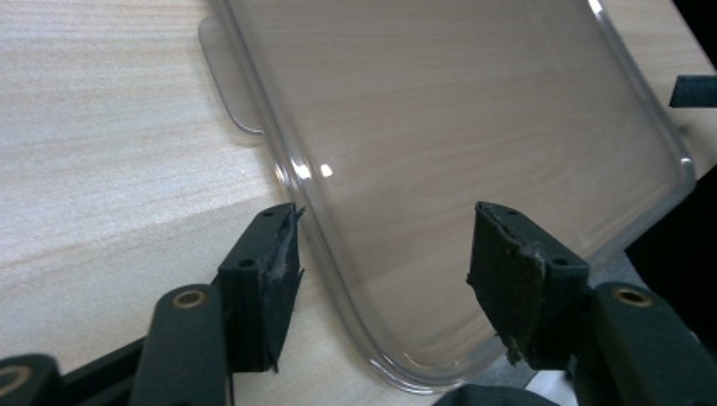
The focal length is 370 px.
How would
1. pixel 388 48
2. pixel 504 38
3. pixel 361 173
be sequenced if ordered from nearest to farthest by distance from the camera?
pixel 361 173
pixel 388 48
pixel 504 38

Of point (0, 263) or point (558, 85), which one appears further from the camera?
point (558, 85)

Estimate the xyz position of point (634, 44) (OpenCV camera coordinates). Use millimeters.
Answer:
(271, -155, 357)

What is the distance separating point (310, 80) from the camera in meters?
0.139

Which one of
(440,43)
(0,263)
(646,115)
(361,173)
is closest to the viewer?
(0,263)

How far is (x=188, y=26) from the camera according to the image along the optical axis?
12.1 cm

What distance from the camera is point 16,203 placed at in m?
0.084

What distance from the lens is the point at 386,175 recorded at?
14.5 cm

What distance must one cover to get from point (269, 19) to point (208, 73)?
0.037 m

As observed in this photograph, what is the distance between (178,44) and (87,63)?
26mm

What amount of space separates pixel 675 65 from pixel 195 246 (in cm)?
52.6

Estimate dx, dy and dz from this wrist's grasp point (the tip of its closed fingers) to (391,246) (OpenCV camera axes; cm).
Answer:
(0.2, 0.8, 2.2)

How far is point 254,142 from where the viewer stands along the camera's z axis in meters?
0.119

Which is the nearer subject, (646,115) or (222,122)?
(222,122)

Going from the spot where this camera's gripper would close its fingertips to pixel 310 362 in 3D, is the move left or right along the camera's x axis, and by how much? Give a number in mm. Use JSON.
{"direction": "left", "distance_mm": 24}

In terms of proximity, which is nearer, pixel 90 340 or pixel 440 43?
pixel 90 340

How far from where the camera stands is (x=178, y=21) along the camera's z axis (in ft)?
0.393

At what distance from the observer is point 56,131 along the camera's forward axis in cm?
9.3

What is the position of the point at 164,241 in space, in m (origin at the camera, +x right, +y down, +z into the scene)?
(-0.051, 0.010, 0.096)

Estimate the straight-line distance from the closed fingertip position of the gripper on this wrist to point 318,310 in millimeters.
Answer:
34

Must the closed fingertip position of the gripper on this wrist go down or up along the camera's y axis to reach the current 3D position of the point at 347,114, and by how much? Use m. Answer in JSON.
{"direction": "up", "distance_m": 0.042}

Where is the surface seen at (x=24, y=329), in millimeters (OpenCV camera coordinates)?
(-71, 27, 78)

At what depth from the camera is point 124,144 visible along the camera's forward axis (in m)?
0.100

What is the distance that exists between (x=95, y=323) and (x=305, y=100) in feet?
0.303

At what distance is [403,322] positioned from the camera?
0.127 metres

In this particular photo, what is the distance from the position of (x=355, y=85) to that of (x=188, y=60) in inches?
2.50

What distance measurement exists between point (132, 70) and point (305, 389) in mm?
105
